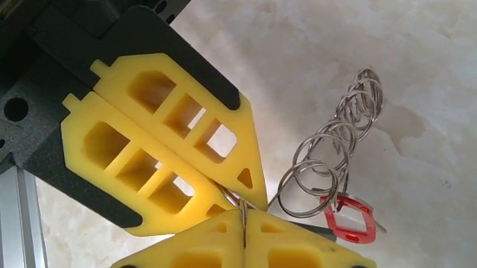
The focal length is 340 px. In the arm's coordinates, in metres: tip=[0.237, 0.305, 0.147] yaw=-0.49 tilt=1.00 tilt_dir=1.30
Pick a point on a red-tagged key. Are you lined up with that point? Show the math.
Red-tagged key: at (348, 220)
Spot straight below the gripper: (317, 263)
Offset right in the picture ≈ 0.022 m
Offset up in the picture ≈ 0.022 m
Picture right, in the arm's axes = (cos(yaw), sin(yaw)) = (cos(-0.49), sin(-0.49)) = (0.882, -0.471)
Picture up, in the arm's axes = (-sin(yaw), cos(yaw)) = (0.471, 0.882)
Move = offset right * picture right + offset up * picture up = 0.022 * (0.882, -0.471) + 0.022 * (0.471, 0.882) = (0.030, 0.009) m
Goal = tip + move = (0.237, 0.305) + (0.030, 0.009) = (0.267, 0.314) m
Distance to move = sqrt(0.030^2 + 0.009^2) = 0.031 m
Lined up (within 0.02 m)? 0.031 >= 0.02, so no
